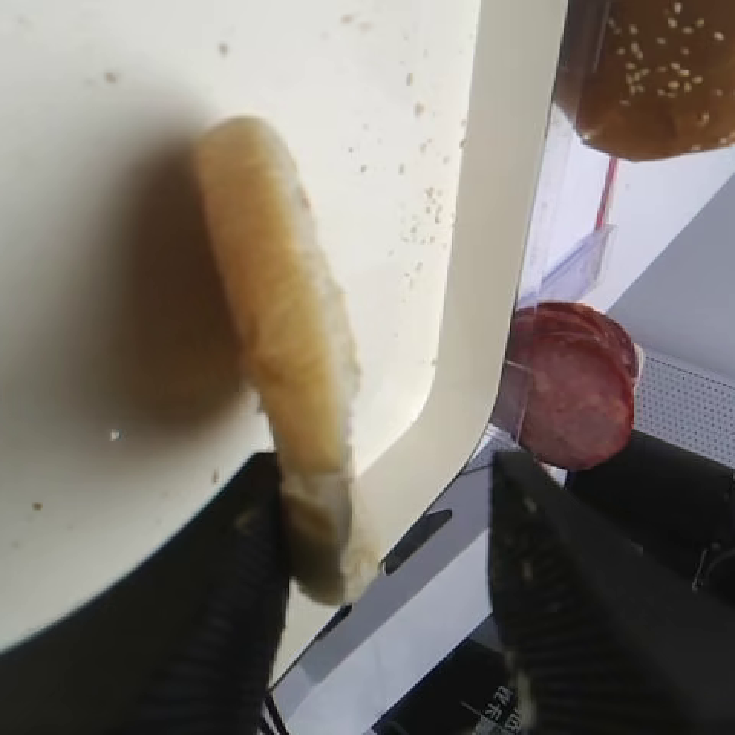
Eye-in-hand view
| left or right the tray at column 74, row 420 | left |
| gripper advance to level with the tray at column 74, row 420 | 1 inch |
